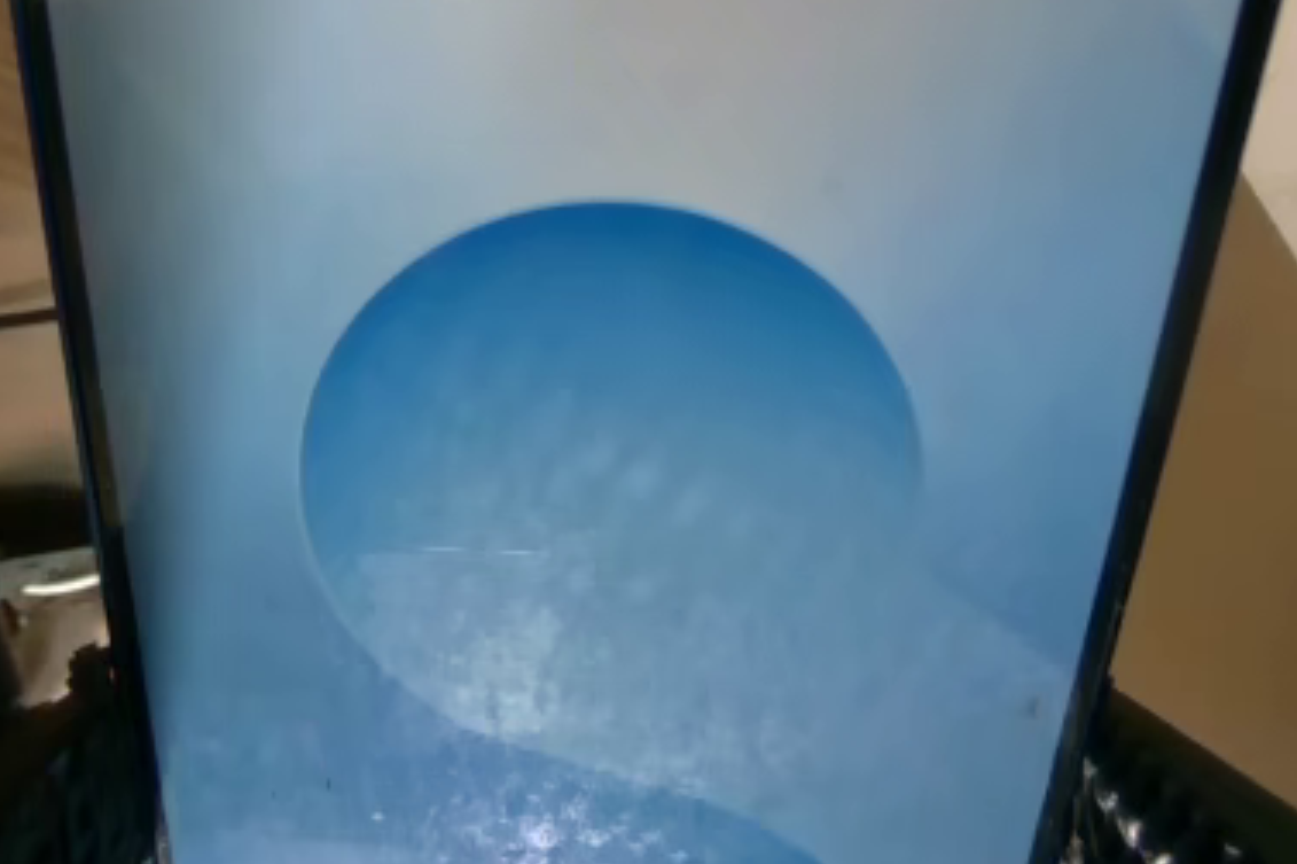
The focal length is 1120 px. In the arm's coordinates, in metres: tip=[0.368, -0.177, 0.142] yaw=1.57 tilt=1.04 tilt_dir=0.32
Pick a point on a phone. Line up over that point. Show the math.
Phone: at (645, 77)
Spot straight below the gripper: (592, 744)
Error right in the image ≈ 0.024 m
Error up in the image ≈ 0.034 m
Image right, in the arm's axes = (cos(yaw), sin(yaw)) = (cos(1.57), sin(1.57)) = (0.001, 1.000)
Image up, in the arm's axes = (-sin(yaw), cos(yaw)) = (-1.000, 0.001)
Move = error right × image right + error up × image up = 0.024 × (0.001, 1.000) + 0.034 × (-1.000, 0.001) = (-0.034, 0.024) m
Goal = tip + move = (0.368, -0.177) + (-0.034, 0.024) = (0.334, -0.153) m
Distance to move = √((-0.034)² + 0.024²) = 0.042 m
Lined up before moving (within 0.02 m)? 0.042 ≥ 0.02, so no
